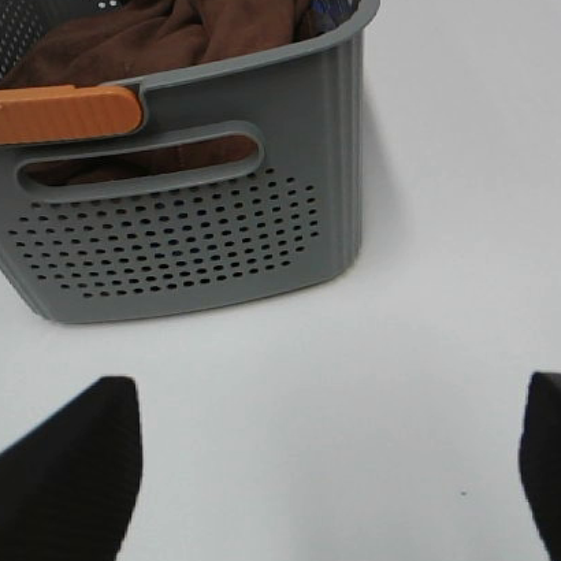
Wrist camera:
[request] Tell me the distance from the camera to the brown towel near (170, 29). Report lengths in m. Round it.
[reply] 0.49 metres
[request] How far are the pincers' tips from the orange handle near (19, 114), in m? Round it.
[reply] 0.25 metres
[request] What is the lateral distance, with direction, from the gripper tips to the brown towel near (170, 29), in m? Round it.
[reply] 0.11 metres to the left
